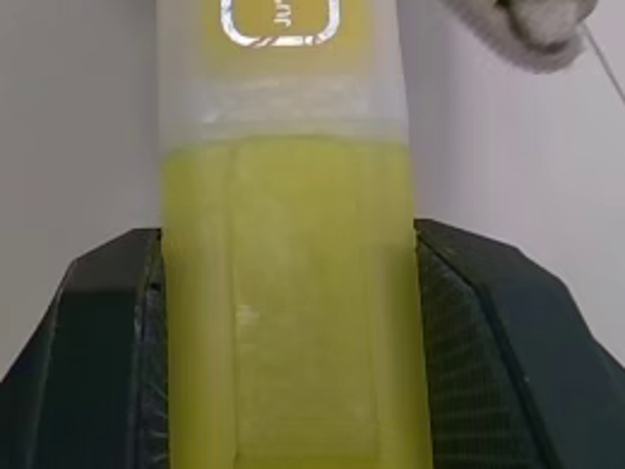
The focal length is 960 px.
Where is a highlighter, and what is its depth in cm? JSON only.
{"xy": [289, 212], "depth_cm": 9.1}
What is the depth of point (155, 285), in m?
0.087
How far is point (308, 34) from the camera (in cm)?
9.6
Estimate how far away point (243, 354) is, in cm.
8.8
